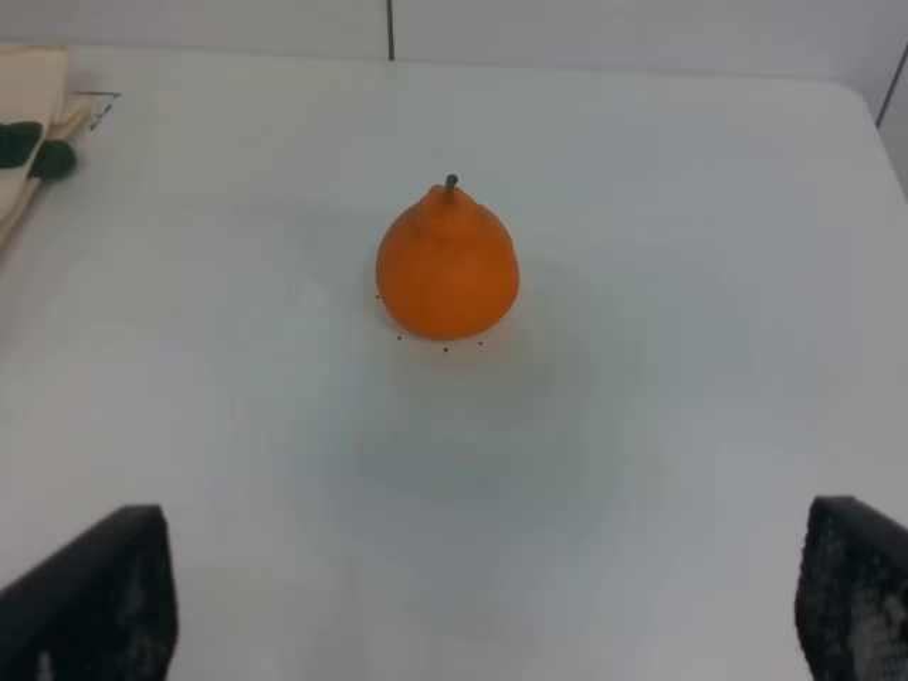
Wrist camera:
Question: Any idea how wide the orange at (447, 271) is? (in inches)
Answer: 3.1 inches

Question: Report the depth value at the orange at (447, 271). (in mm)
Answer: 443 millimetres

